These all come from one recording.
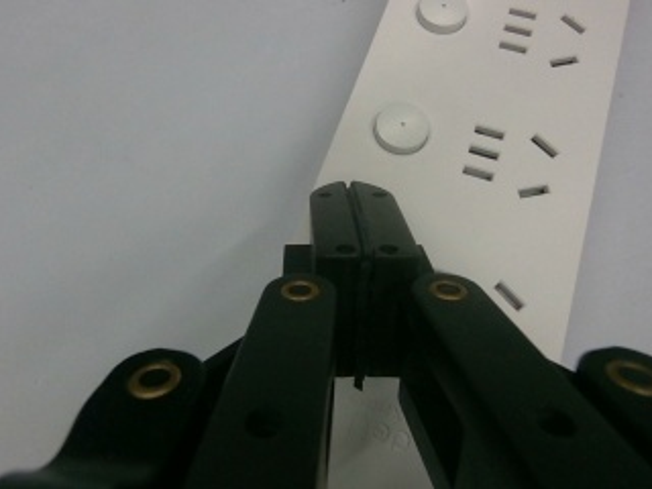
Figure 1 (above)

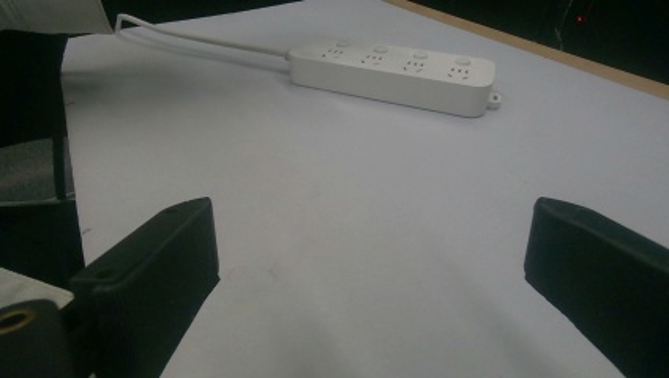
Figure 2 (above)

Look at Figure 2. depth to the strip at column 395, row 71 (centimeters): 31.5
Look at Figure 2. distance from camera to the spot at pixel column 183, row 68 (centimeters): 39.3
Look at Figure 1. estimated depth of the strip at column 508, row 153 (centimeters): 11.8
